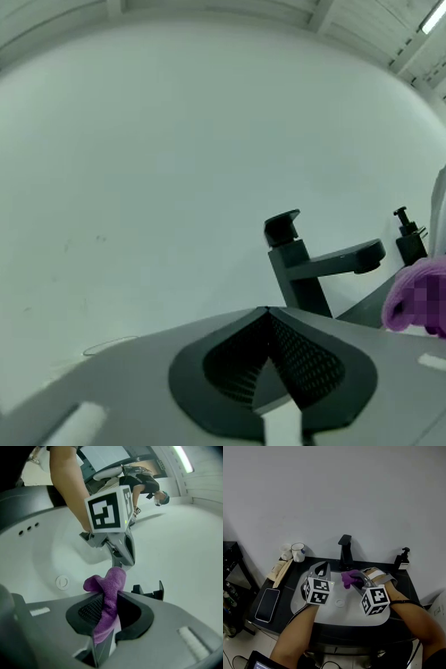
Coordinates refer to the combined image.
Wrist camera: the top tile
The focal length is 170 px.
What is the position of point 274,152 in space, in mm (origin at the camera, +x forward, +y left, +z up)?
(339, -104, 152)

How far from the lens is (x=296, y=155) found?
0.341 metres

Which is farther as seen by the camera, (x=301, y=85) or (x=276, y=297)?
(x=301, y=85)

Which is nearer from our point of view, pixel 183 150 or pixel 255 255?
pixel 255 255

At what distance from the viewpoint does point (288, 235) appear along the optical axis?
0.674 ft

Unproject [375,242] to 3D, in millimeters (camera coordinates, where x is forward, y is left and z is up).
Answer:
(96, -114, -15)

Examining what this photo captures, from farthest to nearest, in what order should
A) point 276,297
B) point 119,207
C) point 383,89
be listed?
point 383,89 > point 119,207 > point 276,297

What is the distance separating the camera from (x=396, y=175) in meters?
0.346

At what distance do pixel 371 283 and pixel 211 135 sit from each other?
0.459 metres

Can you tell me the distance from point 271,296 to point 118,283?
23.7cm

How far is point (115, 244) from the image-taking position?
26.8cm

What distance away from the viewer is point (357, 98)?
46.0 cm

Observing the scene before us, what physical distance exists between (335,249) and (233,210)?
20.7 cm

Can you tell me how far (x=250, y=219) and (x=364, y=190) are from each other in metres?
0.308

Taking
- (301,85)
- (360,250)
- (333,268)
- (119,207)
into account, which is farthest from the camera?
(301,85)

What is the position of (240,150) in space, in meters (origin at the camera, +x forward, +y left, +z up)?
(0.336, -0.030, 0.149)

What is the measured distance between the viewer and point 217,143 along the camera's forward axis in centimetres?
34.0

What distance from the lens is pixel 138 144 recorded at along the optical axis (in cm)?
33.5

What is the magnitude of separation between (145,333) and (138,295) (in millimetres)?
55

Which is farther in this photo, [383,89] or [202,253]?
[383,89]

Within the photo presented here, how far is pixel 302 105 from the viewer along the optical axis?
40.2 cm

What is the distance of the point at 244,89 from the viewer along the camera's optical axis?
1.336 feet

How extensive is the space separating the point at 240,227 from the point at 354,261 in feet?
0.650
